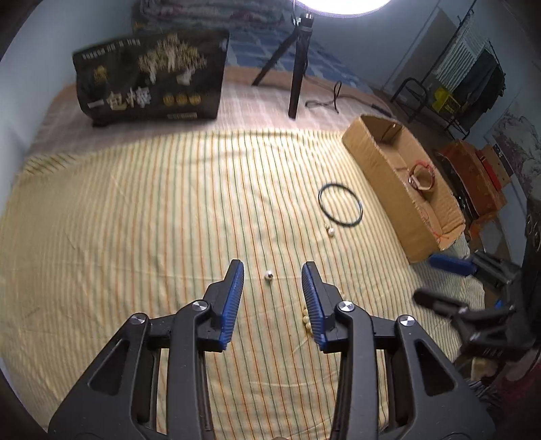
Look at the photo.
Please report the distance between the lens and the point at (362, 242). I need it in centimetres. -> 25.8 centimetres.
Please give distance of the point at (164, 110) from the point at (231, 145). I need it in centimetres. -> 12.1 centimetres.
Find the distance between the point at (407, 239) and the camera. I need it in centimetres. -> 26.2 centimetres.
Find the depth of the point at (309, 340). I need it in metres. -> 0.186 metres.
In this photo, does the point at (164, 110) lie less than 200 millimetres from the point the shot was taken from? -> No.
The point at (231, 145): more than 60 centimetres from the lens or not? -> No.
